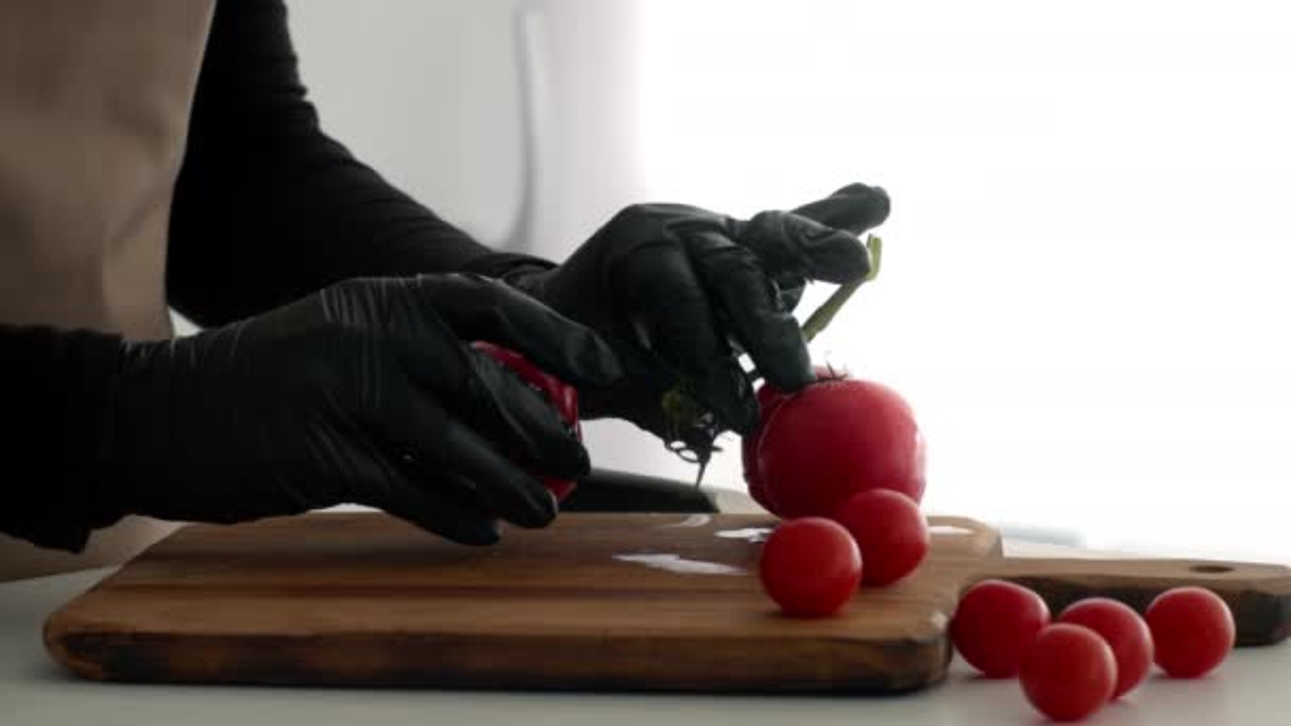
depth at the wooden cutting board (mm): 892
depth order the spot at pixel (790,546) vs the green tomato stem at pixel (812,327) - farther: green tomato stem at pixel (812,327)
the wrinkled black latex glove at pixel (353,410) camera depth (mm): 950
estimated depth of the spot at pixel (440,415) (mm): 950
distance from camera to the spot at pixel (867,429) (mm): 1039
